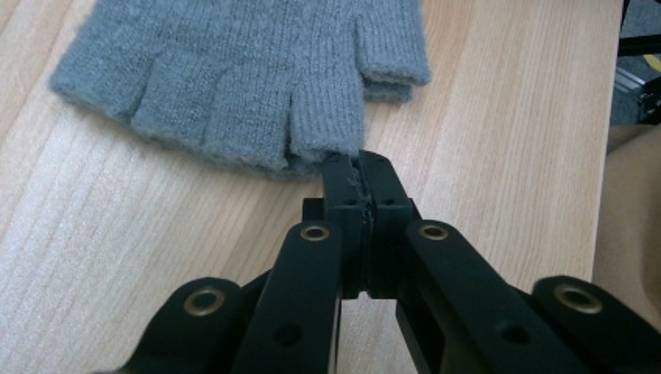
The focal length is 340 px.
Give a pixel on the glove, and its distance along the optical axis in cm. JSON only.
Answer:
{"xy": [236, 70], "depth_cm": 11.6}

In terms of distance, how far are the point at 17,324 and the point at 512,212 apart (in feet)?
0.563

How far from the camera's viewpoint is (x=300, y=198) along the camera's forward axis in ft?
0.397

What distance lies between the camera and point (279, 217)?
11.8cm

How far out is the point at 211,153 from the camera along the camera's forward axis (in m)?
0.111

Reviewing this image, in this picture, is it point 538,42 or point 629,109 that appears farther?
point 629,109

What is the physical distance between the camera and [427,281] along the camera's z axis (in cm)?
6.4

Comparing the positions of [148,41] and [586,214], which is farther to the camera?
[586,214]

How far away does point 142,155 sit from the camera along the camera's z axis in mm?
113

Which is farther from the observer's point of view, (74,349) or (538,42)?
(538,42)

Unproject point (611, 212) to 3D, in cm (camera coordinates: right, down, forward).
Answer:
(14.0, 1.3, 16.7)

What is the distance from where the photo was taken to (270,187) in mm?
120

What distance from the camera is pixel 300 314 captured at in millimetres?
54

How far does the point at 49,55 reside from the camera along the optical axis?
114 mm

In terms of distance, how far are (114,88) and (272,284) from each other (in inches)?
3.54

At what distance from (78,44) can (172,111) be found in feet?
0.121

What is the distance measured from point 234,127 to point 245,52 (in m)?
0.028

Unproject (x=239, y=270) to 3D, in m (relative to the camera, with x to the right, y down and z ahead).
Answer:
(-0.030, 0.027, 0.111)
